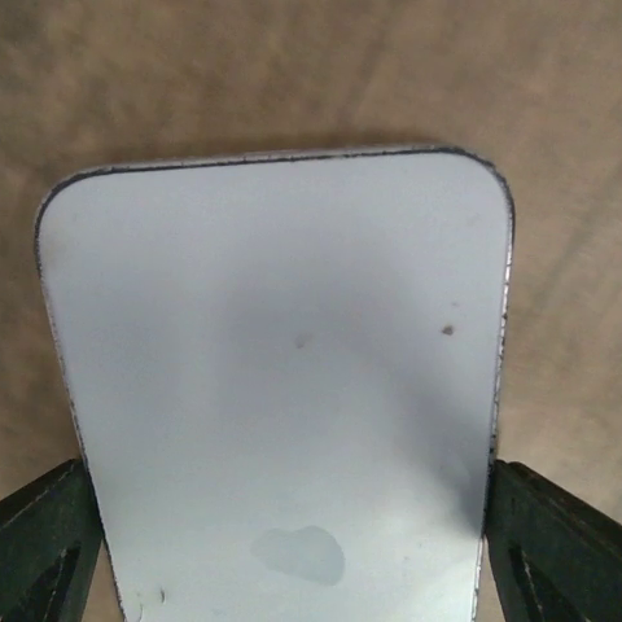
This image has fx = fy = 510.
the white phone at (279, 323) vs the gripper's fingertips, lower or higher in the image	higher
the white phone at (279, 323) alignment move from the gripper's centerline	left by 0.3 centimeters and up by 3.6 centimeters
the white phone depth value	8.0 centimeters
